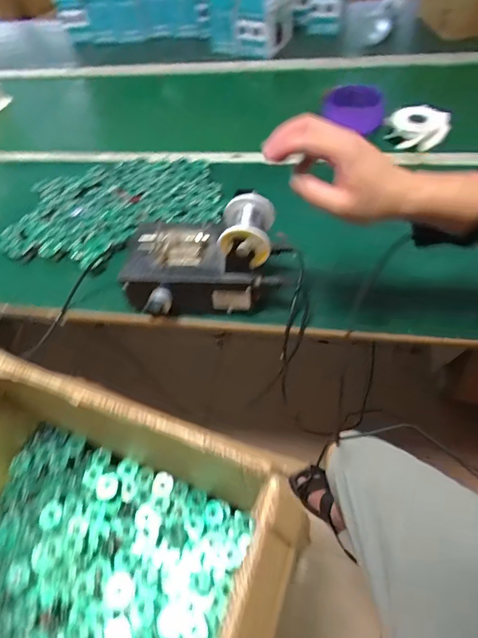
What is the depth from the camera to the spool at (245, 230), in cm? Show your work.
Edge pixels: (252, 191), (252, 269)
Real span across the view ≈ 9.9 cm
Span in the image = 269 - 191 = 78 px
Focal length ≈ 410 px
Depth = focal length · real span / span in the image = 410 · 9.9 / 78 = 52.0 cm
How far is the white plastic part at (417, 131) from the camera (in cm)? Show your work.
Edge pixels: (383, 125), (451, 125)
Real span across the view ≈ 13.9 cm
Span in the image = 451 - 383 = 68 px
Depth = focal length · real span / span in the image = 410 · 13.9 / 68 = 83.8 cm
